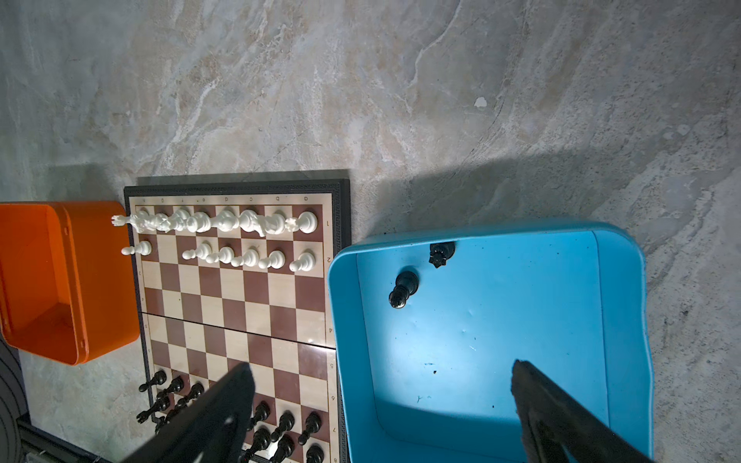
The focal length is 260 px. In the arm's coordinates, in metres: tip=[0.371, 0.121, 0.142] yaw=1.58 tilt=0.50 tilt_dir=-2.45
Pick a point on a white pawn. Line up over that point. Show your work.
White pawn: at (274, 261)
Where the gripper would land: (429, 277)
Offset right in the picture ≈ -0.139 m
Offset up in the picture ≈ 0.009 m
Picture right, in the arm's axes = (cos(yaw), sin(yaw)) = (cos(1.58), sin(1.58)) = (-0.009, 1.000)
Picture up, in the arm's axes = (-sin(yaw), cos(yaw)) = (-1.000, -0.009)
Move = offset right * picture right + offset up * picture up = -0.139 * (-0.009, 1.000) + 0.009 * (-1.000, -0.009) = (-0.008, -0.139) m
Target = tip + move = (0.371, 0.121) + (-0.008, -0.139) = (0.363, -0.018) m
Distance to move = sqrt((-0.008)^2 + (-0.139)^2) = 0.139 m
Lined up before moving (within 0.02 m)? 0.139 >= 0.02, so no
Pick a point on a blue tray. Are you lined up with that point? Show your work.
Blue tray: at (536, 293)
Where the gripper would land: (429, 277)
Offset right in the picture ≈ 0.080 m
Offset up in the picture ≈ -0.005 m
Picture right, in the arm's axes = (cos(yaw), sin(yaw)) = (cos(1.58), sin(1.58)) = (-0.009, 1.000)
Picture up, in the arm's axes = (-sin(yaw), cos(yaw)) = (-1.000, -0.009)
Move = offset right * picture right + offset up * picture up = 0.080 * (-0.009, 1.000) + (-0.005) * (-1.000, -0.009) = (0.004, 0.080) m
Target = tip + move = (0.371, 0.121) + (0.004, 0.080) = (0.375, 0.201) m
Distance to move = sqrt(0.004^2 + 0.080^2) = 0.080 m
Lined up (within 0.02 m)? 0.080 >= 0.02, so no
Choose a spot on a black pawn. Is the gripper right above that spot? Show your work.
Black pawn: at (158, 380)
Where the gripper would land: (429, 277)
Offset right in the picture ≈ -0.323 m
Offset up in the picture ≈ -0.141 m
Picture right, in the arm's axes = (cos(yaw), sin(yaw)) = (cos(1.58), sin(1.58)) = (-0.009, 1.000)
Picture up, in the arm's axes = (-sin(yaw), cos(yaw)) = (-1.000, -0.009)
Move = offset right * picture right + offset up * picture up = -0.323 * (-0.009, 1.000) + (-0.141) * (-1.000, -0.009) = (0.144, -0.322) m
Target = tip + move = (0.371, 0.121) + (0.144, -0.322) = (0.515, -0.201) m
Distance to move = sqrt(0.144^2 + (-0.322)^2) = 0.353 m
Lined up (within 0.02 m)? 0.353 >= 0.02, so no
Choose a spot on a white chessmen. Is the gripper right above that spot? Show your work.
White chessmen: at (142, 248)
Where the gripper would land: (429, 277)
Offset right in the picture ≈ -0.324 m
Offset up in the picture ≈ 0.012 m
Picture right, in the arm's axes = (cos(yaw), sin(yaw)) = (cos(1.58), sin(1.58)) = (-0.009, 1.000)
Picture up, in the arm's axes = (-sin(yaw), cos(yaw)) = (-1.000, -0.009)
Move = offset right * picture right + offset up * picture up = -0.324 * (-0.009, 1.000) + 0.012 * (-1.000, -0.009) = (-0.009, -0.324) m
Target = tip + move = (0.371, 0.121) + (-0.009, -0.324) = (0.362, -0.203) m
Distance to move = sqrt((-0.009)^2 + (-0.324)^2) = 0.324 m
Lined up (within 0.02 m)? 0.324 >= 0.02, so no
